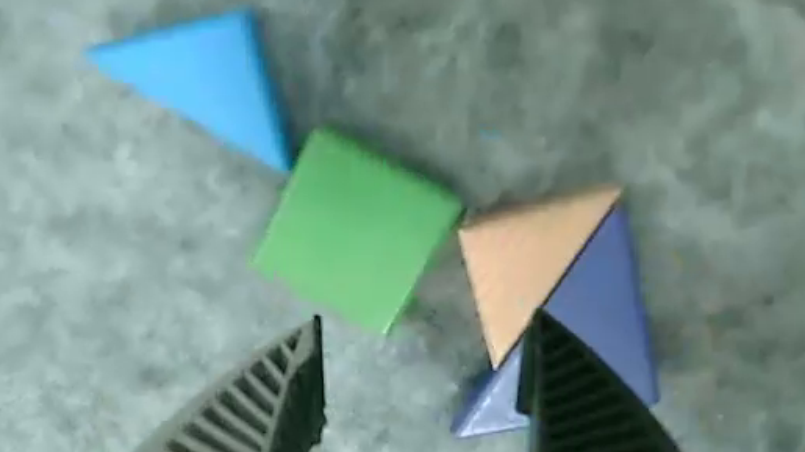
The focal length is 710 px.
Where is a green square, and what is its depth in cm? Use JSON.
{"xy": [355, 229], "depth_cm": 14.7}
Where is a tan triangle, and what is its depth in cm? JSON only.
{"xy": [532, 260], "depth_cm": 14.6}
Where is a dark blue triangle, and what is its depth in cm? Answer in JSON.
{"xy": [605, 319], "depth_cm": 15.0}
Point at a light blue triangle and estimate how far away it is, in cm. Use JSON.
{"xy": [203, 71], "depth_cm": 13.7}
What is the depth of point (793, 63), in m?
0.137
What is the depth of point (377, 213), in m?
0.146
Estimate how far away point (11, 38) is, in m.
0.145
